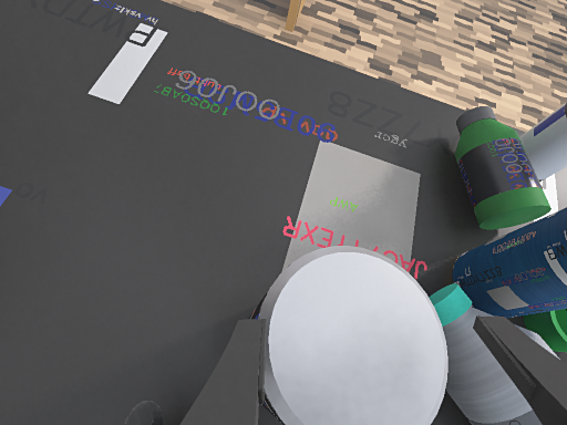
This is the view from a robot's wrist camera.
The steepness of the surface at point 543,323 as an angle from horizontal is 88°.
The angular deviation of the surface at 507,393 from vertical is 51°.
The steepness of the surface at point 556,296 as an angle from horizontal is 90°.
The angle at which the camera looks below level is 64°.
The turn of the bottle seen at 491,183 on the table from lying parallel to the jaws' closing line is 85°.
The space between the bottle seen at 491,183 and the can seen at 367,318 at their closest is 138 mm.
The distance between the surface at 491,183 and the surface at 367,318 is 197 mm.
